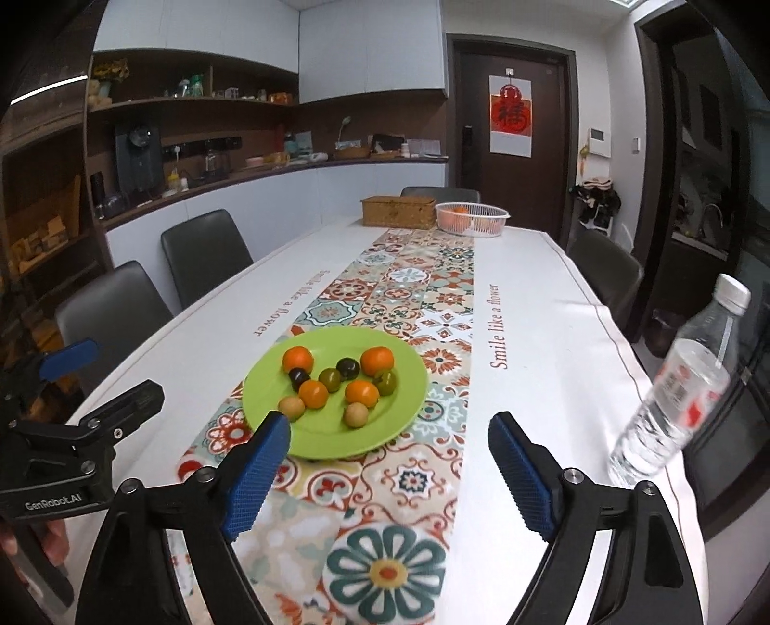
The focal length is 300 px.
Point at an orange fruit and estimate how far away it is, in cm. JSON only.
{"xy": [314, 393], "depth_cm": 30.6}
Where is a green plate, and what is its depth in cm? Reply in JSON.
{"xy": [319, 432], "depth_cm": 28.4}
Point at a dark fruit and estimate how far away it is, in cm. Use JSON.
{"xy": [349, 368], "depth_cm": 34.6}
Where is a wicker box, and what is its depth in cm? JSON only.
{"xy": [386, 211], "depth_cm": 98.2}
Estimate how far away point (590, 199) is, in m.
1.475
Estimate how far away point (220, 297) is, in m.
0.583
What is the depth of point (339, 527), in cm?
20.7
